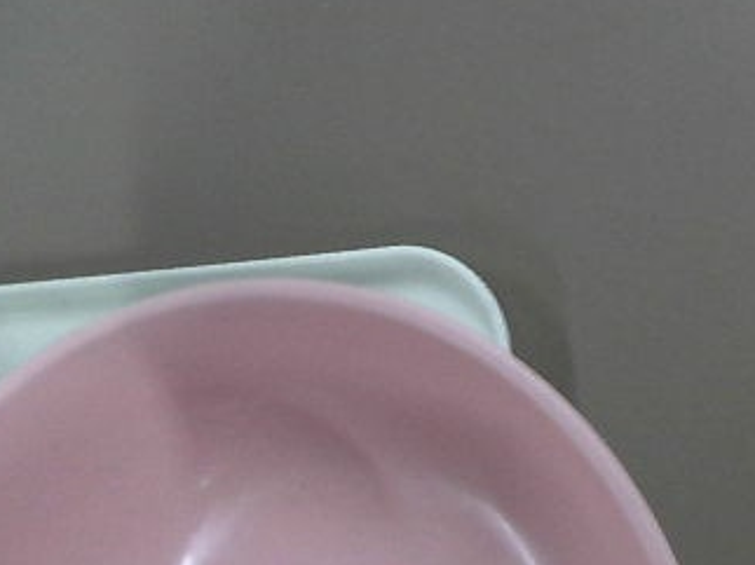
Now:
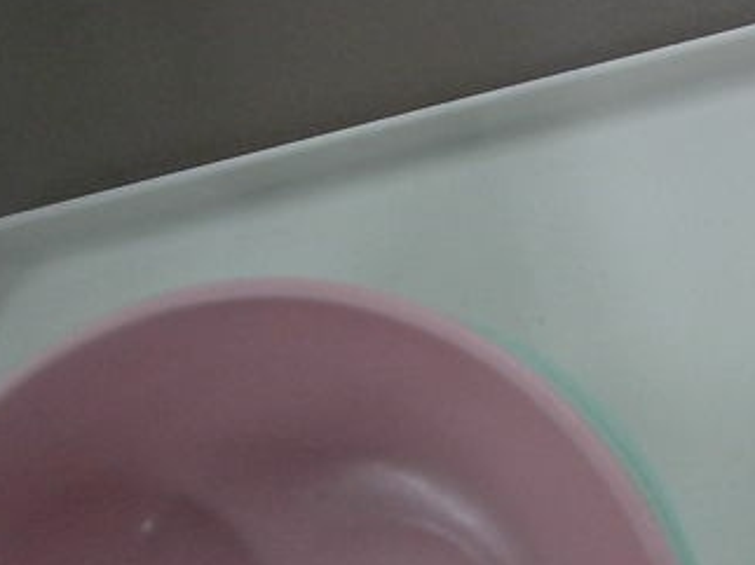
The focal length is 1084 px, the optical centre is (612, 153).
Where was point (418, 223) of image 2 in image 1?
[19, 361]
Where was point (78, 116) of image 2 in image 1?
out of view
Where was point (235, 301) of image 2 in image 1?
out of view
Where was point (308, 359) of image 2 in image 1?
out of view
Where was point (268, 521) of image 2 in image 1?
out of view
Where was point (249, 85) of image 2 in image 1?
out of view
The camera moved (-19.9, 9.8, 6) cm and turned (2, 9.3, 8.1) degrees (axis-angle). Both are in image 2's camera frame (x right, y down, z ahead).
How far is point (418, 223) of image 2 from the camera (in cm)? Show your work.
Same point in image 1: (19, 361)
Lens distortion: small
Without the rotation = (19, 361) rotated by (-2, -9.3, -8.1) degrees = (-196, 531)
Shift in x = -196 − 418 = -614 px
Pixels from centre = -196 − 612 = -808 px
Depth = (focal length × move right − pixels from centre × move ahead) / shift = (1084 × (-19.9) − (-808) × 6) / (-614) = (-21571.6 − (-4848)) / (-614) = -16723.6 / (-614) = 27.2 cm
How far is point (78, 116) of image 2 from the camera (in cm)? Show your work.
Same point in image 1: out of view, so can't triangulate
Estimated depth ≈ 28.4 cm
